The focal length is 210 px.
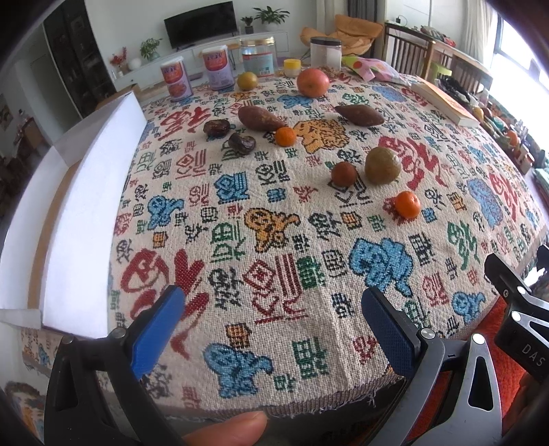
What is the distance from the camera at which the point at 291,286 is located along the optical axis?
7.85 inches

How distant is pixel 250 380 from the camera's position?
154mm

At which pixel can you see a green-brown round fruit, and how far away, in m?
(382, 165), 0.227 m

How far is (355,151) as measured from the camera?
29.2 cm

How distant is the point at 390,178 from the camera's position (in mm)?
236

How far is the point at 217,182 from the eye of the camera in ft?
0.915

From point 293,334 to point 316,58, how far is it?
0.618 meters

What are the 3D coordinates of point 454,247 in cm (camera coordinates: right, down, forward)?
(23.2, 2.6, 19.5)

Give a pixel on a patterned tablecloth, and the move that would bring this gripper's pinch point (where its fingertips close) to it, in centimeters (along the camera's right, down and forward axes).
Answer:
(275, 240), offset (0.3, -2.1, 9.5)

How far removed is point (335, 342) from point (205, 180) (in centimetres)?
25.6

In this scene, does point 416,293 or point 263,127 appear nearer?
point 416,293

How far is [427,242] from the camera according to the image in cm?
20.4

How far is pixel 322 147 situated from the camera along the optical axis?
298 millimetres

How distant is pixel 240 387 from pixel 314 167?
0.893 feet

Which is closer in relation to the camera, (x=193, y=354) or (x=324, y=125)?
(x=193, y=354)

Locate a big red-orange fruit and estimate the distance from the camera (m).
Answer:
(312,82), 0.353 m

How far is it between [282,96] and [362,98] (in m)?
0.184

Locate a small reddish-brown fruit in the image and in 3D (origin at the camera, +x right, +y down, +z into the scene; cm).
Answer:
(344, 173), at (8.6, -6.4, 23.7)

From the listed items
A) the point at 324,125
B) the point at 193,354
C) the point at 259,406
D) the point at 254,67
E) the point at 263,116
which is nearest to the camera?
the point at 259,406

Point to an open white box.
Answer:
(86,220)

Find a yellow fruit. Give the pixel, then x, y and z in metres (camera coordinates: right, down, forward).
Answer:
[247, 81], at (-0.058, -0.345, 0.412)

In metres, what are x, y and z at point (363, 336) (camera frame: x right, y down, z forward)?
(0.085, 0.102, 0.165)

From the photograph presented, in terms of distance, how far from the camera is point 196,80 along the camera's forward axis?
6.363 ft
